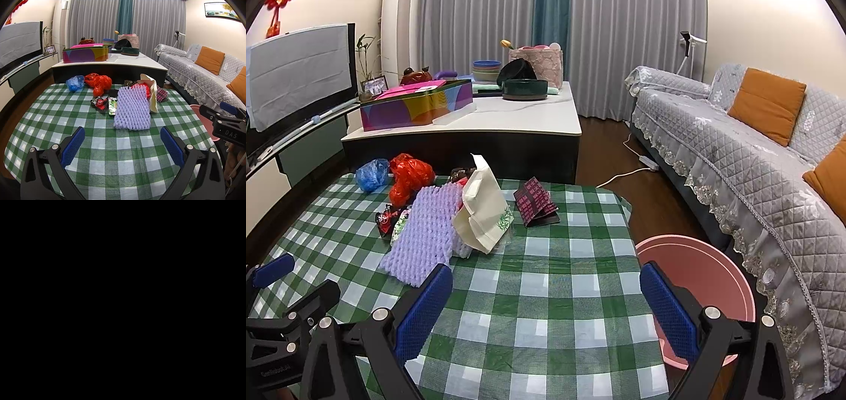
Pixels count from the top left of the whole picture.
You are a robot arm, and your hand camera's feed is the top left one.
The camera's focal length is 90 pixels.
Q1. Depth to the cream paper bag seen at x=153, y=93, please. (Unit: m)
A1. 0.261

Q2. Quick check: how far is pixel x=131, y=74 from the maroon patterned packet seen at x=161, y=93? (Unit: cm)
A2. 15.7

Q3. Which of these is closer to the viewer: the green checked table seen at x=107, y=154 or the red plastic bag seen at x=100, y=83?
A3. green checked table

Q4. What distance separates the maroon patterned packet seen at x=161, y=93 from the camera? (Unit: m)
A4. 0.360

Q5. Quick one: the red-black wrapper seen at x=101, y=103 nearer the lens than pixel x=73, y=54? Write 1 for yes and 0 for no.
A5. 1

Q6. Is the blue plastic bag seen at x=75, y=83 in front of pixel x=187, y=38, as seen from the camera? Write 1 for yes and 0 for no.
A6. 1

